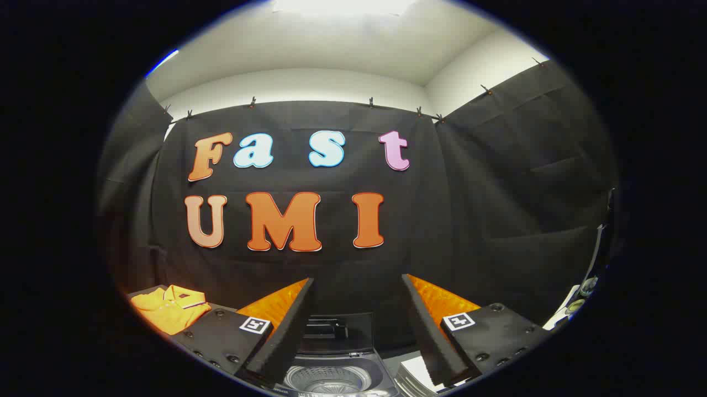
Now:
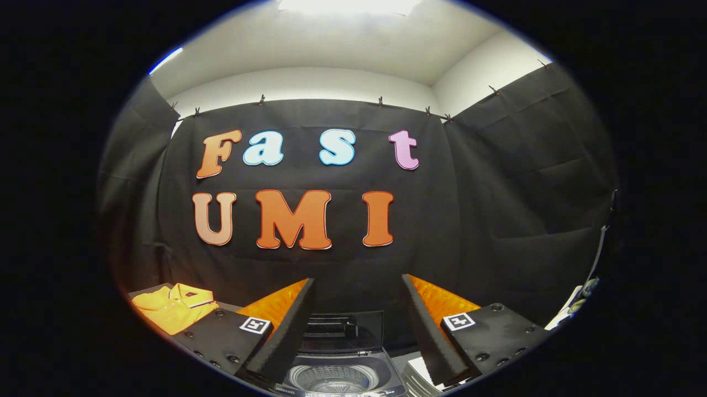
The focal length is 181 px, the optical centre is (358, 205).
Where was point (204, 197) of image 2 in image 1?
[196, 199]
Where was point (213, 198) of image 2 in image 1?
[204, 201]
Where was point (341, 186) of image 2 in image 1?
[330, 187]
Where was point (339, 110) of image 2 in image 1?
[329, 111]
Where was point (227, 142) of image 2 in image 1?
[218, 145]
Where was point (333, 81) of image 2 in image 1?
[325, 83]
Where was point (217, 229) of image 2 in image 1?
[209, 232]
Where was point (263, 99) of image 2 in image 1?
[254, 101]
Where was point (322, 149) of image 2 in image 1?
[312, 150]
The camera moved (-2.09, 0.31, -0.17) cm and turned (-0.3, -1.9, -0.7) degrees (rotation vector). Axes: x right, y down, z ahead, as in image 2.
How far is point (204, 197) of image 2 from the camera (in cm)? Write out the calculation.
In image 1: (196, 199)
Lens distortion: too large to triangulate
Depth ≈ 75.0 cm
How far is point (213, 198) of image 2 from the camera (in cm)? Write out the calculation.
In image 1: (204, 201)
Lens distortion: too large to triangulate
Depth ≈ 76.2 cm
